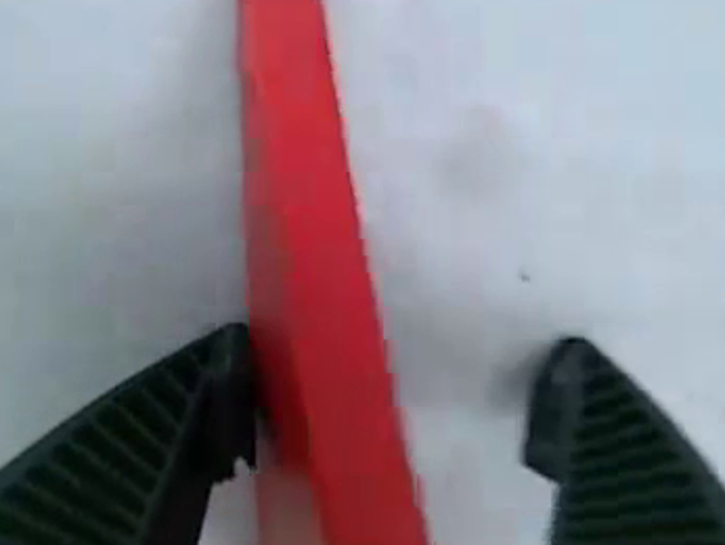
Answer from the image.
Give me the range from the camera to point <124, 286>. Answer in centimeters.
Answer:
13.4
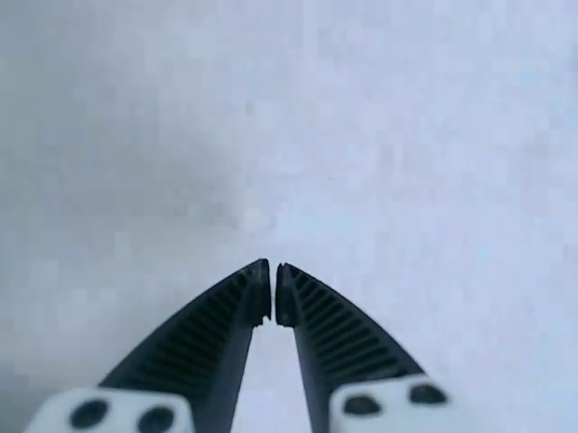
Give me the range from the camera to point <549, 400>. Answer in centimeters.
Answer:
19.4
